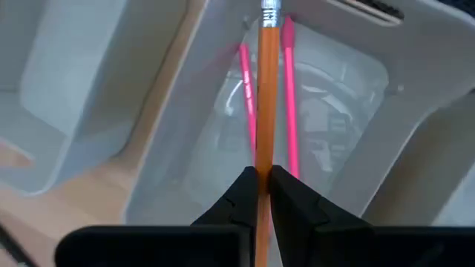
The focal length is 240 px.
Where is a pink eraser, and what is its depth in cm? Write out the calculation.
Pixel: (287, 28)
Edge pixels: (287, 16), (287, 47)
Apparent size = 47 − 16 = 31 px
Physical size ≈ 2.3 cm
Distance from the camera = focal length × physical size ÷ apparent size = 240 × 2.3 ÷ 31 = 17.8 cm
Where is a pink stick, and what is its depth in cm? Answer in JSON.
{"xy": [246, 70], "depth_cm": 19.9}
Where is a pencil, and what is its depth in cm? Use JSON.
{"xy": [269, 40], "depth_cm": 7.6}
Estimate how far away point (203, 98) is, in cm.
17.7
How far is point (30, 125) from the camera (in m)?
0.218
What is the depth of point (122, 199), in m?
0.241
